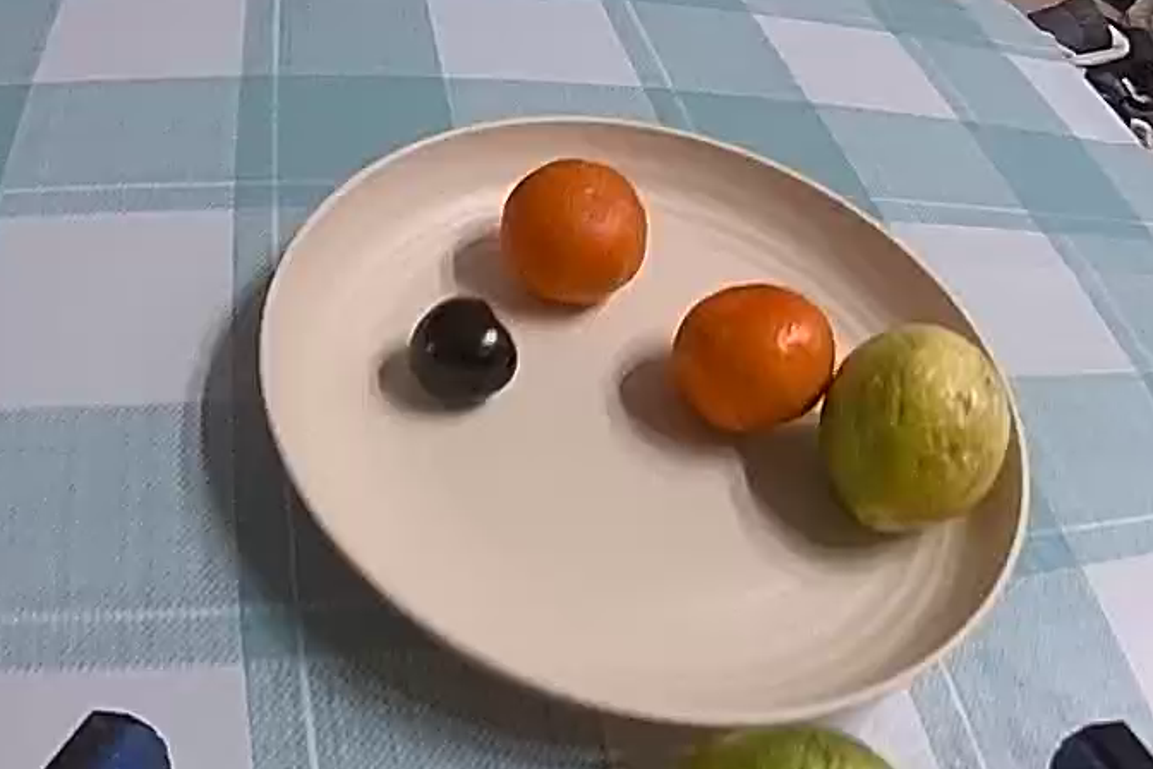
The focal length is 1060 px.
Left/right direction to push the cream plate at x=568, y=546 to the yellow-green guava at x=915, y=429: right.
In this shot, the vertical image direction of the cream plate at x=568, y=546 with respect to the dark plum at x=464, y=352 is down.
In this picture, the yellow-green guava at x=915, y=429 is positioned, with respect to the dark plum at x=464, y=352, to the right.
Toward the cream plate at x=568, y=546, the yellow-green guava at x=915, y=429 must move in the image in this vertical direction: down.
